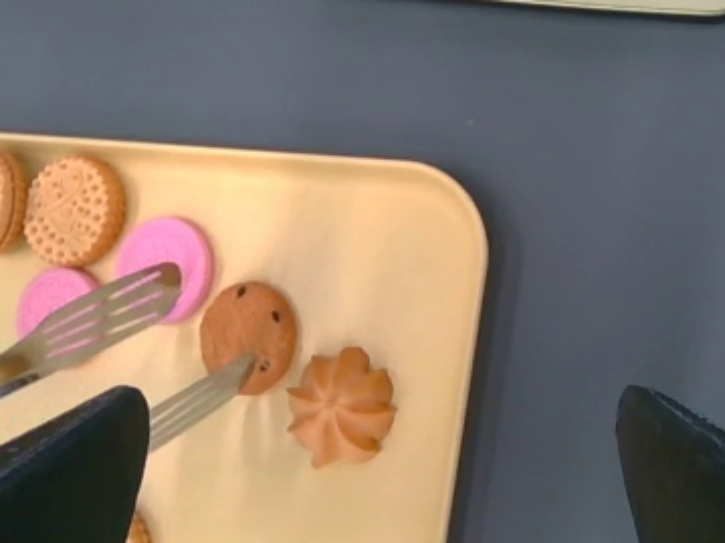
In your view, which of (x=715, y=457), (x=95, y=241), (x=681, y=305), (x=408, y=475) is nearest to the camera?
(x=715, y=457)

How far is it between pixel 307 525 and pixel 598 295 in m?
0.14

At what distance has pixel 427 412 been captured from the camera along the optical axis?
0.929ft

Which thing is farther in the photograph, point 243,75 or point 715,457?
point 243,75

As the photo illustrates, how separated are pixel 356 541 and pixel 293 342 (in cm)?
7.8

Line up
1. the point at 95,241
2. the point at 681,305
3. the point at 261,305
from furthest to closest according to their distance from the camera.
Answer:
the point at 95,241 → the point at 261,305 → the point at 681,305

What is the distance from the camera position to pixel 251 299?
0.31m

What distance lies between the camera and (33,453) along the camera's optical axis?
4.19 inches

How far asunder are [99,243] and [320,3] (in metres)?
0.13

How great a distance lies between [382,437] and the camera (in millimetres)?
285

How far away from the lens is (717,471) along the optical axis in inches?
3.97

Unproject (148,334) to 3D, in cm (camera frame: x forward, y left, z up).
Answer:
(33.0, 8.8, -2.6)

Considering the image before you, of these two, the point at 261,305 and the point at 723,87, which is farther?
the point at 261,305

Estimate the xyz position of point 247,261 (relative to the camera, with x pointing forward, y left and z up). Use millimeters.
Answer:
(318, 46, 4)

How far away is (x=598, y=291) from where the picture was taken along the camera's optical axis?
0.27 metres

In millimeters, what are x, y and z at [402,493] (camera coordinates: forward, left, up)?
(282, -15, -80)

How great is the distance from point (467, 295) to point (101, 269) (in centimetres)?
16.0

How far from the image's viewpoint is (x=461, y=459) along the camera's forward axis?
278mm

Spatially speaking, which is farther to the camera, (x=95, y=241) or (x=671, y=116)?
(x=95, y=241)

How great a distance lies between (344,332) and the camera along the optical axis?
11.78 inches

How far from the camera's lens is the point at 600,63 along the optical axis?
279mm

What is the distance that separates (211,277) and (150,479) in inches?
3.37

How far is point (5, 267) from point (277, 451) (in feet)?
0.52
